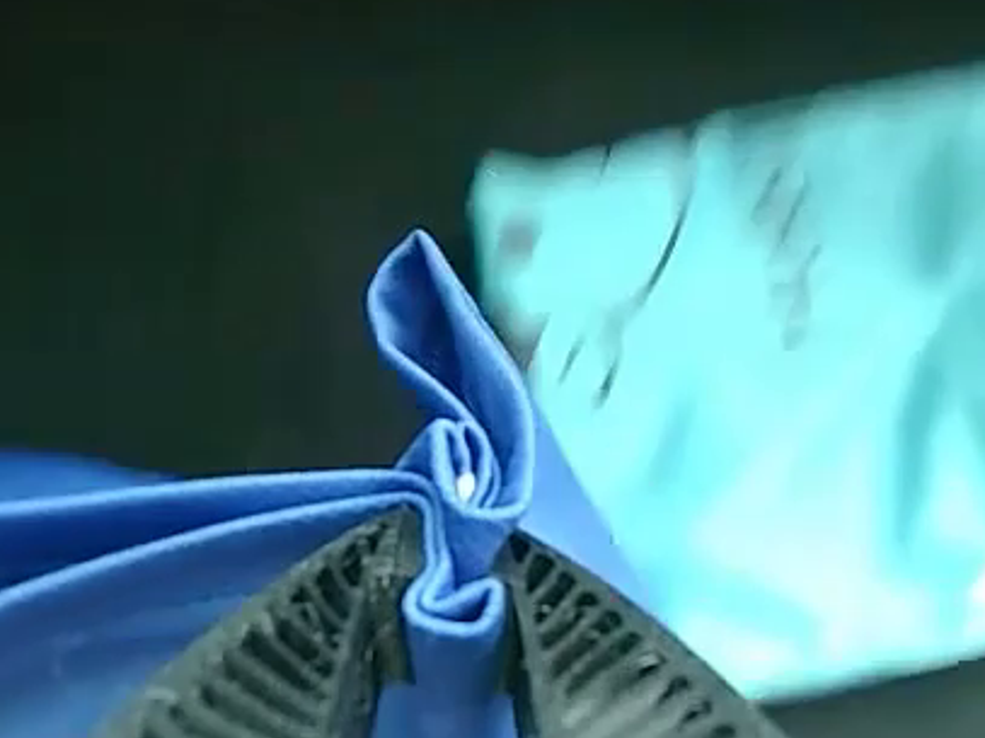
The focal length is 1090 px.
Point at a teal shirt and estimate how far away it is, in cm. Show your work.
Position in the image: (833, 393)
Edges: (772, 103), (880, 679)
Size in the image = √((880 - 772)² + (679 - 103)²) = 586 px
Real size ≈ 17.2 cm
Depth = focal length × real size / size in the image = 1090 × 17.2 / 586 = 32.0 cm
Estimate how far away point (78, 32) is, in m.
0.320
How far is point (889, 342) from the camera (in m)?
0.303
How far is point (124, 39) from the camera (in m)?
0.321
